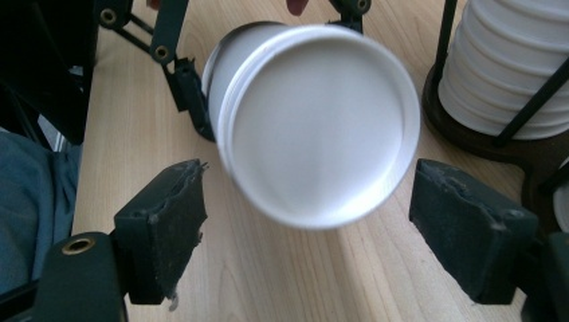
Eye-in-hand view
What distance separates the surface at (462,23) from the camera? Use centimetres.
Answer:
Approx. 17.0 cm
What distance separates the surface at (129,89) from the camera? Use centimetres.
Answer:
Approx. 31.4 cm
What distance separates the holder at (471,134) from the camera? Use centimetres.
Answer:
Approx. 19.5 cm
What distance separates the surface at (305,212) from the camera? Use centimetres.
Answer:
Approx. 11.3 cm
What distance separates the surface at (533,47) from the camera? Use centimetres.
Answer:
Approx. 13.5 cm
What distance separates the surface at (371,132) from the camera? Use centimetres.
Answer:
Approx. 10.6 cm
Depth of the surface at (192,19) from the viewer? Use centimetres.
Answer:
Approx. 35.4 cm
